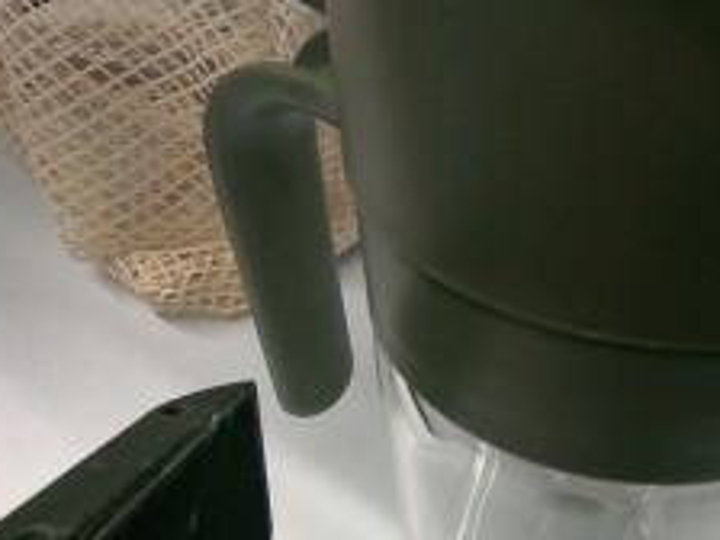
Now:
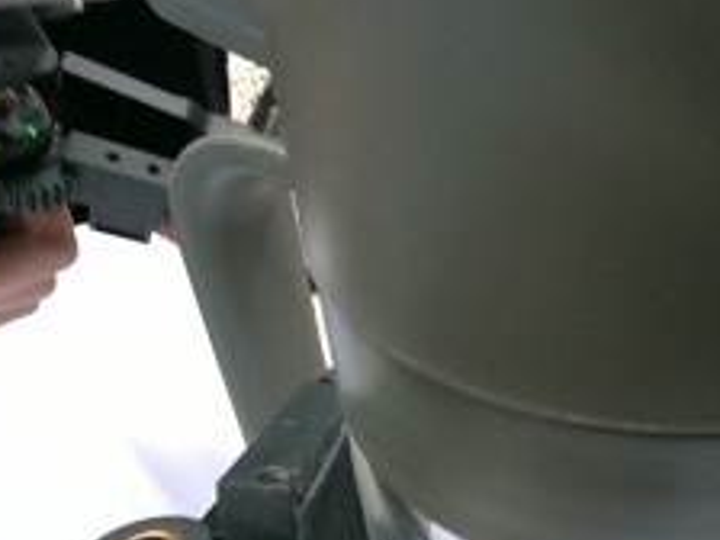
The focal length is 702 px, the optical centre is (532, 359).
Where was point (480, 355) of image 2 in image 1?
moved
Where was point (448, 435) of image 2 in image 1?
moved
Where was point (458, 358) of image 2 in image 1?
moved
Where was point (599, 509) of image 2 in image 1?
moved
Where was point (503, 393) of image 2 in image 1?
moved
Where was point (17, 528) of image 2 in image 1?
out of view
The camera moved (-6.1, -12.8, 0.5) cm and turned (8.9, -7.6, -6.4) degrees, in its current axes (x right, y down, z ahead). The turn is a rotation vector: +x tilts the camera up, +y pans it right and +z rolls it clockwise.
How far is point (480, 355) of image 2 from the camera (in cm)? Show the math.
In image 1: it moved, so can't triangulate
Depth by eye ~ 5.0 cm
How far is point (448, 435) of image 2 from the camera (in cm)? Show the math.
In image 1: it moved, so can't triangulate
Depth by eye ~ 5.7 cm
